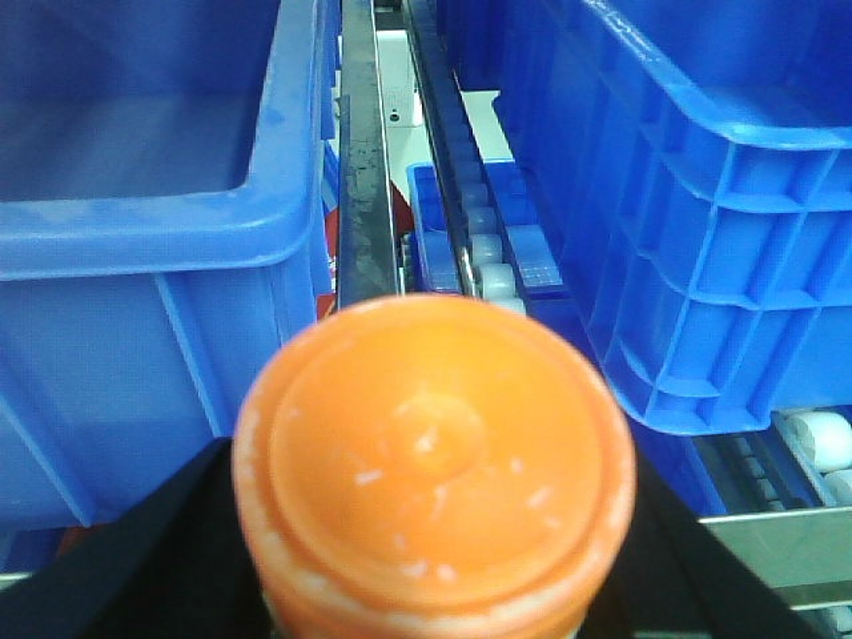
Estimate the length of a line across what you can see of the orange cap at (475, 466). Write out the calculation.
Physical size ≈ 4.8 cm
Edges: (233, 466), (634, 466)
Size in pixels = 634 - 233 = 401 px
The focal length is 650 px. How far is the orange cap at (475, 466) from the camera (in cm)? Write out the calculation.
Depth = focal length · physical size / size in pixels = 650 · 4.8 / 401 = 7.8 cm
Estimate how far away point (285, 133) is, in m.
0.21
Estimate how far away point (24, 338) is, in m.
0.21
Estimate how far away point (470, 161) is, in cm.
52.9
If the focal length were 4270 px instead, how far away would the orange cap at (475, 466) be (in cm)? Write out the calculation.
Depth = focal length · physical size / size in pixels = 4270 · 4.8 / 401 = 51.1 cm
